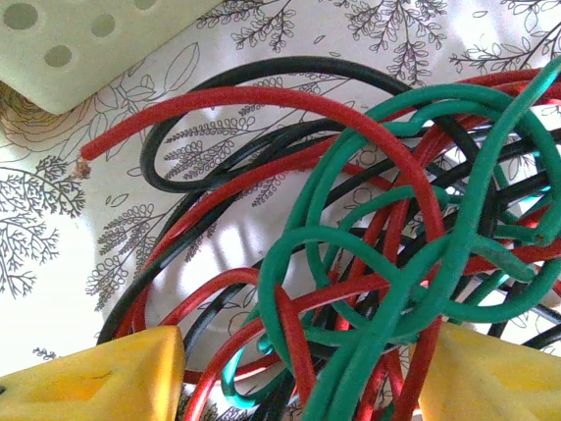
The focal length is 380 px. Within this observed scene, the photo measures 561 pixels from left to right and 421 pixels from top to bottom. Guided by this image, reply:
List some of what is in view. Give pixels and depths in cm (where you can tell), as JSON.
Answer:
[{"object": "cables", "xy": [384, 213]}, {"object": "yellow basket", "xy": [91, 26], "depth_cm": 10.3}]

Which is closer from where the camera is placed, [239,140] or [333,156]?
[333,156]

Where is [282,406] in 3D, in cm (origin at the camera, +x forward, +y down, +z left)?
(9.4, 4.8, -0.1)

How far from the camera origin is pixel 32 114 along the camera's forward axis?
127 millimetres

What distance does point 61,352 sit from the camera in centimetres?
10.9

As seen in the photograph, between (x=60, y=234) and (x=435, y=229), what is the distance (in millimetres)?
107

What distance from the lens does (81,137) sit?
124mm

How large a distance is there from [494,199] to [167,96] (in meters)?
0.102

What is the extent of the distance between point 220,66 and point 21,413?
10.8cm

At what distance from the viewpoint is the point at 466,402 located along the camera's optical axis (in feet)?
0.213

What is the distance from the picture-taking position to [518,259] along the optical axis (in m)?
0.067

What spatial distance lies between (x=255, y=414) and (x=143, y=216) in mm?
64

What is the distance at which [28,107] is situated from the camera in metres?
0.127

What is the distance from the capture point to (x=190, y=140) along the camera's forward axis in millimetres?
123

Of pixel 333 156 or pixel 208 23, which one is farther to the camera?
pixel 208 23

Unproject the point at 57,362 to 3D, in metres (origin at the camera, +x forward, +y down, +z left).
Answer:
(0.075, 0.029, 0.043)

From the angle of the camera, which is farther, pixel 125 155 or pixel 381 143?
pixel 125 155

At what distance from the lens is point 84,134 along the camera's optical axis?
0.124m
